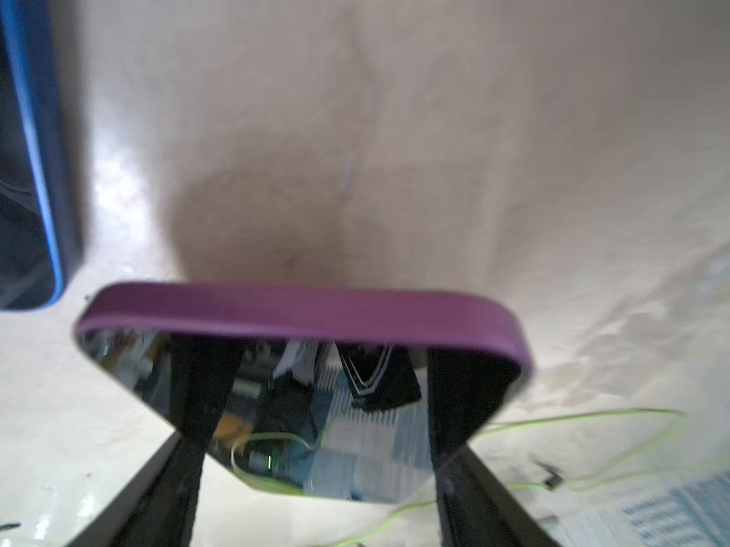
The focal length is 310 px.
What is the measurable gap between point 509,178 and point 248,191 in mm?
58

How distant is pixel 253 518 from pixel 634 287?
225 millimetres

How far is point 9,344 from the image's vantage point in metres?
0.07

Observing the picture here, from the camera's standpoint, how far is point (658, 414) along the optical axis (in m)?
0.22

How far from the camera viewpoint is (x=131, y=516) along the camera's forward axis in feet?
0.19

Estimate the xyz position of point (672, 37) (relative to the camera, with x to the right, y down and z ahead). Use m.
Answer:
(0.056, -0.041, 0.063)

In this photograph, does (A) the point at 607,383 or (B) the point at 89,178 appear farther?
(A) the point at 607,383

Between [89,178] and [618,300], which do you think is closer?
[89,178]

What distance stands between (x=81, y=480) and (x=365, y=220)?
0.15 metres

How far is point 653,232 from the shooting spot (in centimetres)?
10.0

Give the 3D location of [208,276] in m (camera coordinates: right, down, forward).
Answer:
(-0.038, 0.001, 0.069)

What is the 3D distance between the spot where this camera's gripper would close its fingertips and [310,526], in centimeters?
18.8

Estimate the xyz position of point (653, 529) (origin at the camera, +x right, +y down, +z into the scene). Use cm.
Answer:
(38.2, 32.2, 47.9)

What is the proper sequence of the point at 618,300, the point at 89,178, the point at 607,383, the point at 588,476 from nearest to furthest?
the point at 89,178 → the point at 618,300 → the point at 607,383 → the point at 588,476

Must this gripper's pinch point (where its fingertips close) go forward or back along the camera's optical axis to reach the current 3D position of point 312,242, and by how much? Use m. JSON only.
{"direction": "back", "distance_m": 0.025}

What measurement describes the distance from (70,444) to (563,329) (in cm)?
18.2

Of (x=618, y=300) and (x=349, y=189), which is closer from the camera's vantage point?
(x=349, y=189)

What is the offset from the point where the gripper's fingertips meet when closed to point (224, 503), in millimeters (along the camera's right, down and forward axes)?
(-65, 70, 66)

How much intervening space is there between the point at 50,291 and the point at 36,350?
30 mm

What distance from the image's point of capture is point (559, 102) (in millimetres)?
65

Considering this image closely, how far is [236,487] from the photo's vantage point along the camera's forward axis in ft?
0.50

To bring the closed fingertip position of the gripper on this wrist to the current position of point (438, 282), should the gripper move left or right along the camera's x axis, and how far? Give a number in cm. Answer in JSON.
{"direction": "right", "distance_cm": 3.3}

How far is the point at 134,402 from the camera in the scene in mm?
91

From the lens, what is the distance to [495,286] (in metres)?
0.10

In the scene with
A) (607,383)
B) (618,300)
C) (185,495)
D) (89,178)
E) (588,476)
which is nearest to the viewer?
(89,178)

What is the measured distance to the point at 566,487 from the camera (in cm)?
32.8

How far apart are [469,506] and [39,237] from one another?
10.6 cm
